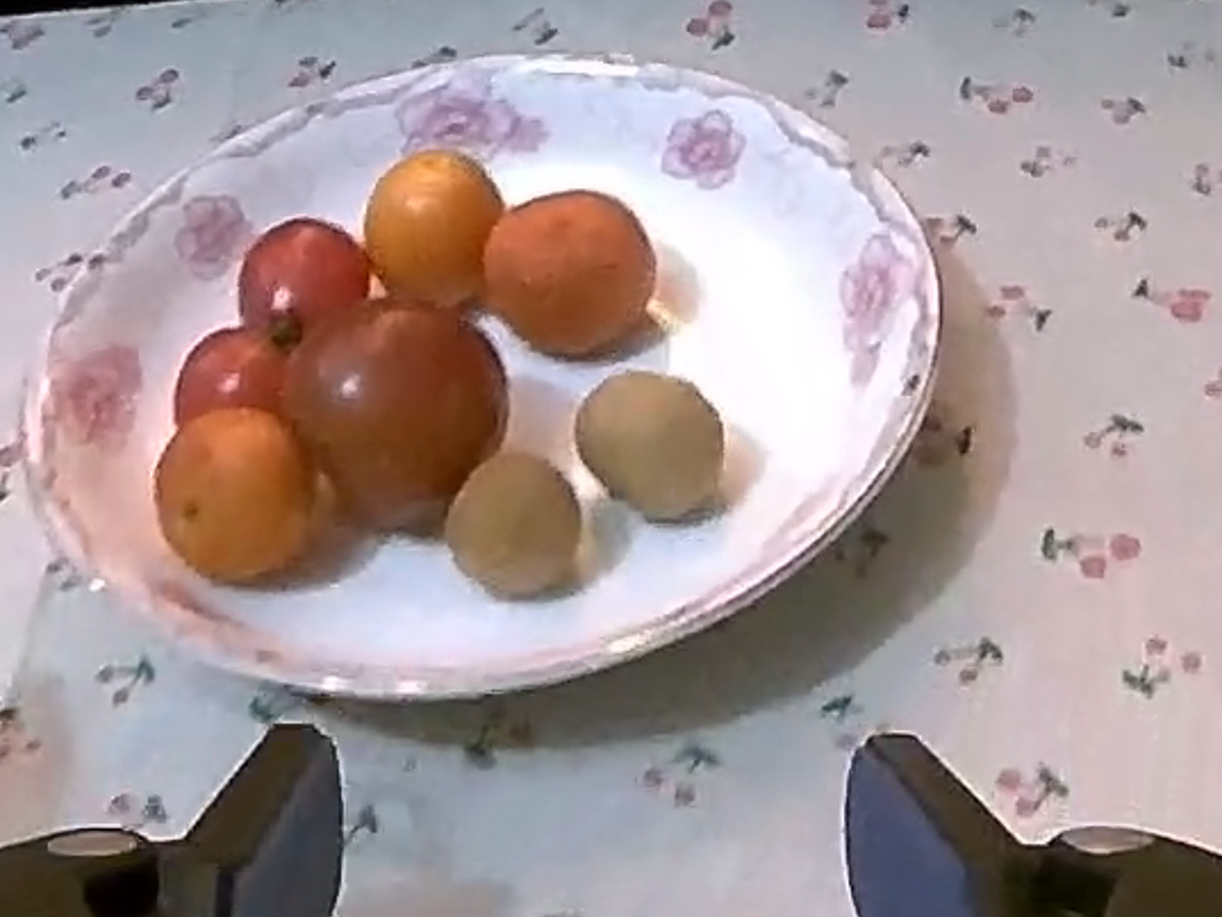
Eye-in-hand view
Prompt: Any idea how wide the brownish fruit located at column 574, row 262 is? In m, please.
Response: Maybe 0.034 meters.

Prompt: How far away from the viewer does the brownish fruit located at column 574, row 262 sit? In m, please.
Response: Somewhere near 0.337 meters.

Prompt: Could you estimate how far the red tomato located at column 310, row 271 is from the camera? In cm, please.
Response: 34.4 centimeters from the camera.

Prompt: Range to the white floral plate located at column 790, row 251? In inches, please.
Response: It's about 14.0 inches away.

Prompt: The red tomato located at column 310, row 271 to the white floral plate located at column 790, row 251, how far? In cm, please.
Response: Best guess: 10.0 centimeters.

